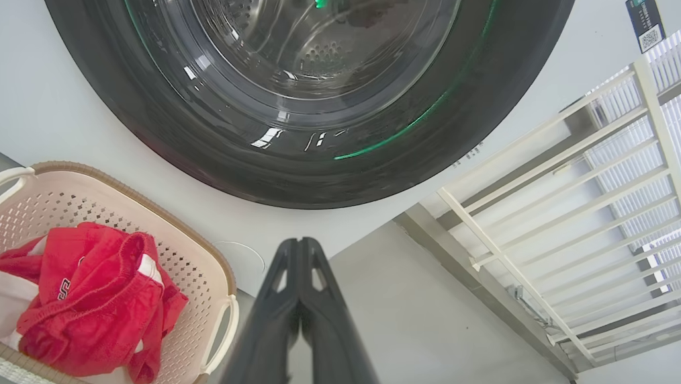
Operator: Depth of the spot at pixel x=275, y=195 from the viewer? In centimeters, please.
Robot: 41.9 cm
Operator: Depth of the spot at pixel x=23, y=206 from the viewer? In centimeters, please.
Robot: 31.5 cm
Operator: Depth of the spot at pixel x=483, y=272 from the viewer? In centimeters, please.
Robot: 178.6 cm
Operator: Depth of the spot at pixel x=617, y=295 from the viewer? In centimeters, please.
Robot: 182.5 cm
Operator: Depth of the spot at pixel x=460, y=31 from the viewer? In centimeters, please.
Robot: 34.2 cm
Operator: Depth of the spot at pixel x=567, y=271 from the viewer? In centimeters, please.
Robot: 176.5 cm
